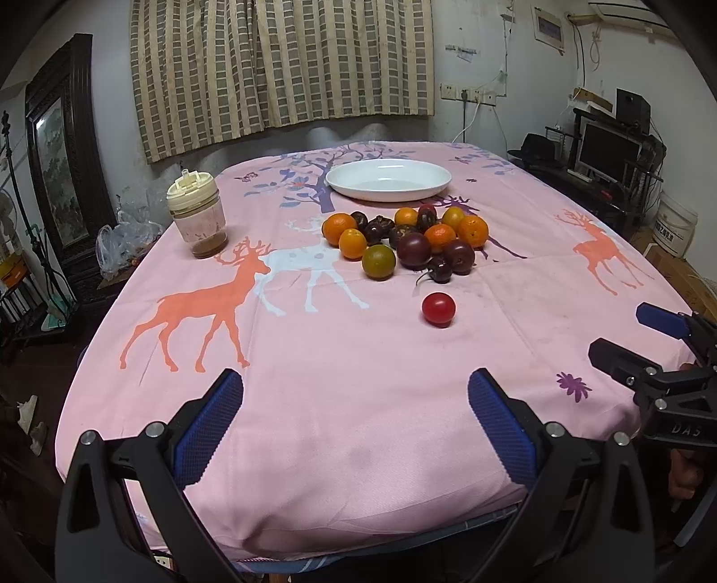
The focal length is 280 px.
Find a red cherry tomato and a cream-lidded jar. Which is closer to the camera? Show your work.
Red cherry tomato: at (439, 306), depth ≈ 24.2 cm
Cream-lidded jar: at (192, 197), depth ≈ 31.9 cm
Comparison: 24.2 < 31.9
Answer: red cherry tomato
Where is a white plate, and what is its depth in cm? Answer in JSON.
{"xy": [377, 180], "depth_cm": 56.4}
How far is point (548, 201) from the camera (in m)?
0.464
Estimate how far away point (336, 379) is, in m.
0.214
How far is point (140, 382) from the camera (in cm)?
20.7
